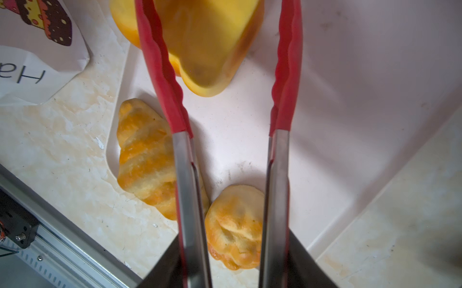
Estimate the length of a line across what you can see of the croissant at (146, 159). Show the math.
True span ≈ 9.4 cm
Edges: (145, 104), (147, 203)
Span in the image = √((147 - 145)² + (203 - 104)²) = 99 px
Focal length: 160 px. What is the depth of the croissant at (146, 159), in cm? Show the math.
Depth = focal length · true span / span in the image = 160 · 9.4 / 99 = 15.2 cm
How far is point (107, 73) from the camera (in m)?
0.186
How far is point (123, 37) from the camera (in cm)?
17.2
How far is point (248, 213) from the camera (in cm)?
14.5
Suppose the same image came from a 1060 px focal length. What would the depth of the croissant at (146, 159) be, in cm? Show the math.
Depth = focal length · true span / span in the image = 1060 · 9.4 / 99 = 100.6 cm
